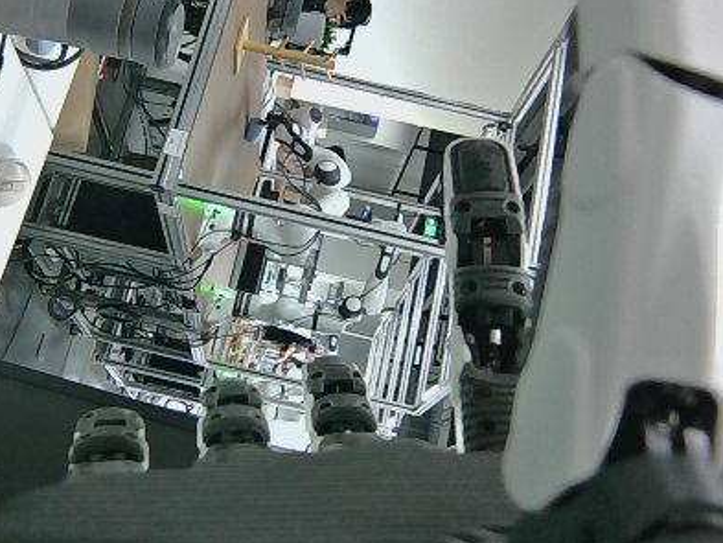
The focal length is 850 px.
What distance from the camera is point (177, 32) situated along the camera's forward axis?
854 mm

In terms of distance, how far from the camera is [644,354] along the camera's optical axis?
0.069 metres

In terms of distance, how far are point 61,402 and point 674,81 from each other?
409mm

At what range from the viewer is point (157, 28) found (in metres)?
0.819

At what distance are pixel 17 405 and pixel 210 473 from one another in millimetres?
385

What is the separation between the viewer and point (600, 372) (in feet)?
0.233

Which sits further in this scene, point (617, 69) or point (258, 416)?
point (258, 416)

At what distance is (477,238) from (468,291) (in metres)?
0.014

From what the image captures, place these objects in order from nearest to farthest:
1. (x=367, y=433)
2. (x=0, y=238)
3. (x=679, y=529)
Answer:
1. (x=679, y=529)
2. (x=367, y=433)
3. (x=0, y=238)

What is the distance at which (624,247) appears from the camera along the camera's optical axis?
71 mm

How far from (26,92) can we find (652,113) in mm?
1156

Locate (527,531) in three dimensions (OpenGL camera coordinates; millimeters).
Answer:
(14, -22, -75)

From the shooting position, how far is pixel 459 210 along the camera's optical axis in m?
0.204

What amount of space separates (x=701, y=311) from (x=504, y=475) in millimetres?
24

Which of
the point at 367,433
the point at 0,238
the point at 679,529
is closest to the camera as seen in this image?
the point at 679,529

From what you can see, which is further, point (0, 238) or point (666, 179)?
point (0, 238)

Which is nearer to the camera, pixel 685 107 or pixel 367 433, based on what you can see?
pixel 685 107

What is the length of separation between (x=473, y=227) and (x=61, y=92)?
1195 mm

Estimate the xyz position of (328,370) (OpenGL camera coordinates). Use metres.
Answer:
(-0.009, -0.026, -0.226)

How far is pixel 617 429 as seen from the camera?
0.070m

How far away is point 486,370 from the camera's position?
0.179m

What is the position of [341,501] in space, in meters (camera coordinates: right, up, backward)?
(-0.002, -0.023, -0.087)

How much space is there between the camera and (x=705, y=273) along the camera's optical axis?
0.069m
